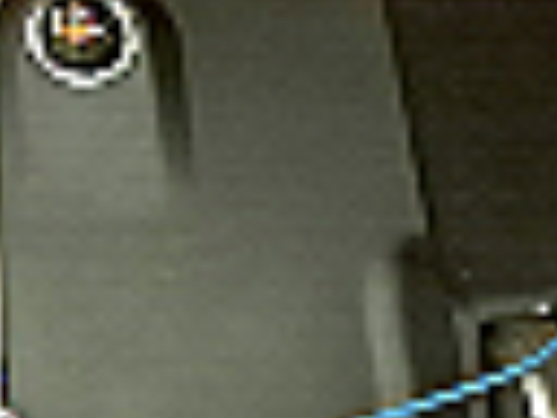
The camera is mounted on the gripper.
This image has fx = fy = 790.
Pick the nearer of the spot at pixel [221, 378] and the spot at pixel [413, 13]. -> the spot at pixel [221, 378]
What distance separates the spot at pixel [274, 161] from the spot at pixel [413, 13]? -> around 0.159 m
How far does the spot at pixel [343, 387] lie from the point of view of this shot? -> around 0.392 m
